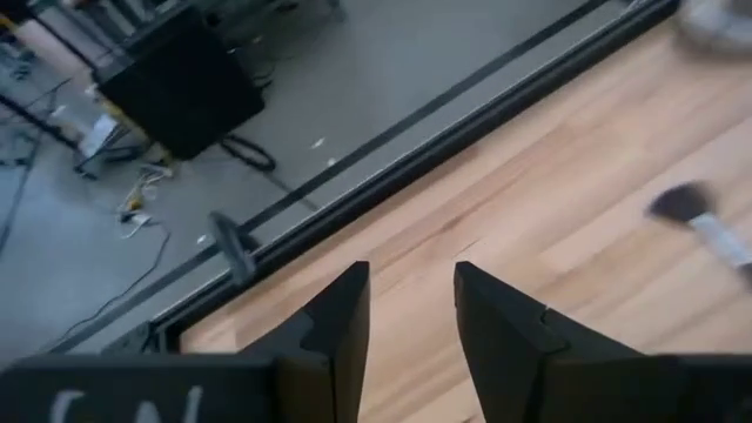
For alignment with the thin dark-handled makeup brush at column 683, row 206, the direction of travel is right.
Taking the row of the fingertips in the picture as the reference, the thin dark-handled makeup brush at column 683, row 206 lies above it.
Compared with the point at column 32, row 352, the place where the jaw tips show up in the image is higher.
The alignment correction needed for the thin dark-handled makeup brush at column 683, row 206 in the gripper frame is 8.3 inches right and 1.3 inches down.
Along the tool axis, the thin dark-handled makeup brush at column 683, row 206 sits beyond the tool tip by 6.4 inches.
